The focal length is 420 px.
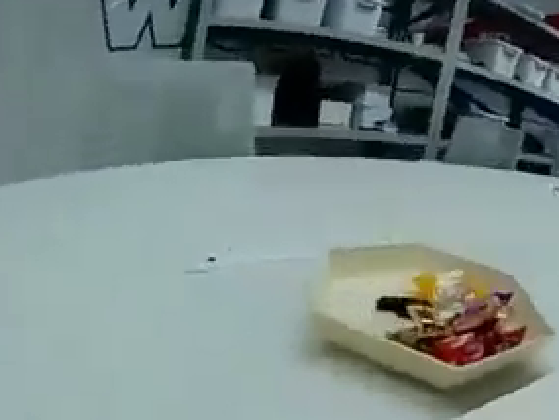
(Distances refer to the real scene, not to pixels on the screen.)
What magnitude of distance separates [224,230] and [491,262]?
0.351 metres

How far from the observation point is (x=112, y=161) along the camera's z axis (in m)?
1.024

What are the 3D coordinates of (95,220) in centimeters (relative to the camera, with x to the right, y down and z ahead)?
(-27.8, 0.0, 57.7)

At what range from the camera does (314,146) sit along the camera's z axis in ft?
9.296

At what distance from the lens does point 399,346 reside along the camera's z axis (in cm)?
24.6

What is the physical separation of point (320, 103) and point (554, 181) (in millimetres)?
1497

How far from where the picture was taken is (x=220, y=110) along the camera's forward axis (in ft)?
3.530

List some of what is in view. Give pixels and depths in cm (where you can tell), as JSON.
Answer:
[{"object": "table", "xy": [71, 366], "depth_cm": 27.6}, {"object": "shallow cream hexagonal tray", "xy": [367, 326]}]

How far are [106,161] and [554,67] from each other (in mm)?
3168

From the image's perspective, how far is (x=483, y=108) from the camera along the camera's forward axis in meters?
3.180

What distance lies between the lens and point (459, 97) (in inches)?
121.45

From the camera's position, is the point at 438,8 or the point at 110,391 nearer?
the point at 110,391

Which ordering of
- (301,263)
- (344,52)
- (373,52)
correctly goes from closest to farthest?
(301,263)
(373,52)
(344,52)

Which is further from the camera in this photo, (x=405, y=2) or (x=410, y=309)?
(x=405, y=2)

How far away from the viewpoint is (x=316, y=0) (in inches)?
78.53

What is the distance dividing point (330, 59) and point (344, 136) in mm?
657

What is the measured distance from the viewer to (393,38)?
278.4 cm

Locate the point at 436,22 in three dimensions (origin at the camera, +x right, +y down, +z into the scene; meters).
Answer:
(0.996, -1.413, 2.658)
